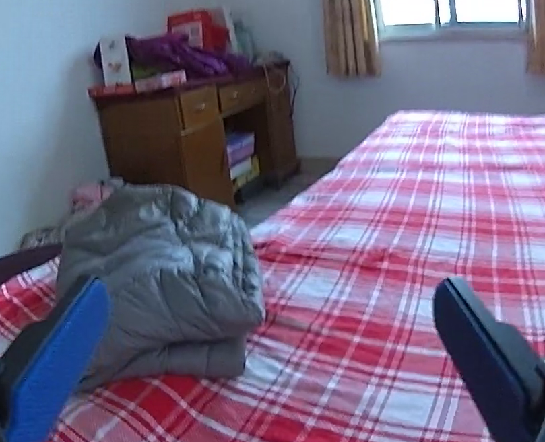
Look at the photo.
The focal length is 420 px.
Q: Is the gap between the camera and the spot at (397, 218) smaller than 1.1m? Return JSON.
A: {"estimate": true}
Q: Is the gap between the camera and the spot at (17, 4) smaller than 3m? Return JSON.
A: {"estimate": true}
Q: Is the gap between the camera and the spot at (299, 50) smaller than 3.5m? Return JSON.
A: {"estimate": true}
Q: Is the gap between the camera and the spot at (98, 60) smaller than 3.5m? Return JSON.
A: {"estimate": true}
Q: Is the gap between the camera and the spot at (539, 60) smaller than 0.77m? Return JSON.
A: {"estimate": false}
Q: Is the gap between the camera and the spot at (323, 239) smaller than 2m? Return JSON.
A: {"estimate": true}
